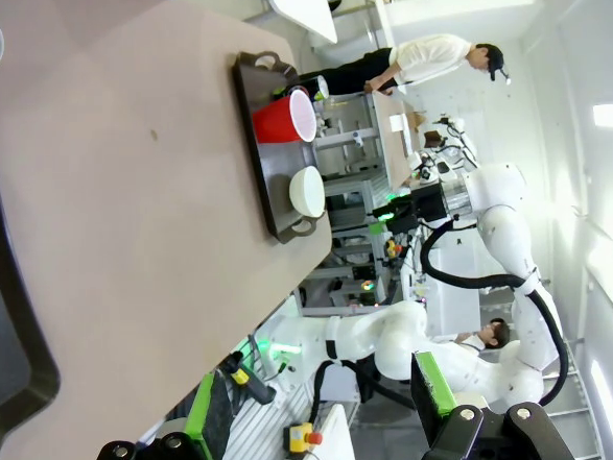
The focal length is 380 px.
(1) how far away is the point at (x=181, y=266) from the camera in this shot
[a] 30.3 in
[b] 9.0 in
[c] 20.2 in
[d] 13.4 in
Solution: c
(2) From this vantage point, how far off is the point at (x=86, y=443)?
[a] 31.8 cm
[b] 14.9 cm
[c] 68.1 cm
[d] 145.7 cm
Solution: a
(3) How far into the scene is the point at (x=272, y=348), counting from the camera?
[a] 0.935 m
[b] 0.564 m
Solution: a
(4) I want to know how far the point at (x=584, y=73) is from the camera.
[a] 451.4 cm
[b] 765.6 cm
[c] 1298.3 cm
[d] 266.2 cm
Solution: d
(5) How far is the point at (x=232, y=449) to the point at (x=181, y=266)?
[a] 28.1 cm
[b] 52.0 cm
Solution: b
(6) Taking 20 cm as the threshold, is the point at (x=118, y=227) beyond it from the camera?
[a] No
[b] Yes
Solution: b
